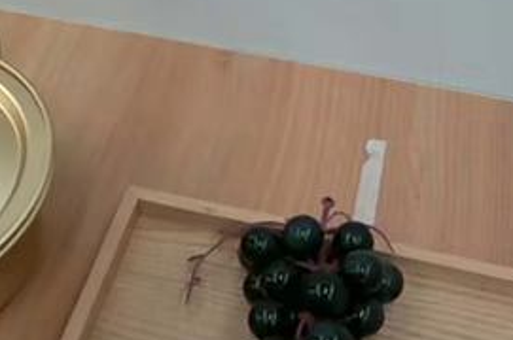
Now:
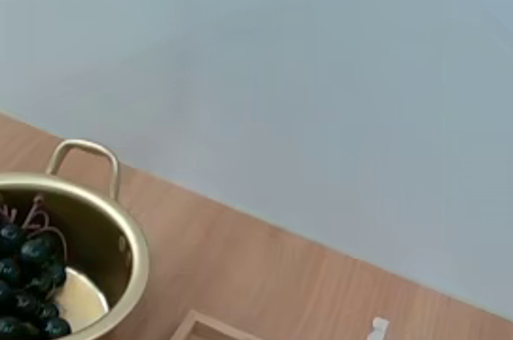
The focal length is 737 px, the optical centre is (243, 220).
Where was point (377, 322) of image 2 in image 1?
[372, 145]
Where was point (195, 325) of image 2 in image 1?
[139, 205]
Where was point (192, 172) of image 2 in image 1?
[106, 6]
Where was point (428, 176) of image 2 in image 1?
out of view
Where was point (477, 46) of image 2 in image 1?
out of view
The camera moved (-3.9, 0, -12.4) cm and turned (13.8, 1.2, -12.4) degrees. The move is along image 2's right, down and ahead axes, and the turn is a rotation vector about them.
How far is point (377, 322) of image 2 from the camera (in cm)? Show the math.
Match in image 1: (372, 145)
Lens distortion: small
With the camera's turn undone = (372, 145) rotated by (-13.8, -1.2, 12.4) degrees = (351, 350)
Parallax in y = 350 - 322 = 28 px
Pixels from centre = 350 - 220 = 130 px
Depth = (focal length × move down - pixels from centre × move ahead) / parallax = (737 × 0 - 130 × (-12.4)) / 28 = (0 - (-1612)) / 28 = 1612 / 28 = 57.6 cm
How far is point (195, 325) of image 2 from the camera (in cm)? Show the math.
Match in image 1: (139, 205)
Lens distortion: small
With the camera's turn undone = (139, 205) rotated by (-13.8, -1.2, 12.4) degrees = (107, 359)
Parallax in x = 107 - 195 = -88 px
Pixels from centre = 107 - 243 = -136 px
Depth = (focal length × move right - pixels from centre × move ahead) / parallax = (737 × (-3.9) - (-136) × (-12.4)) / (-88) = (-2874.3 - 1686.4) / (-88) = -4560.7 / (-88) = 51.8 cm
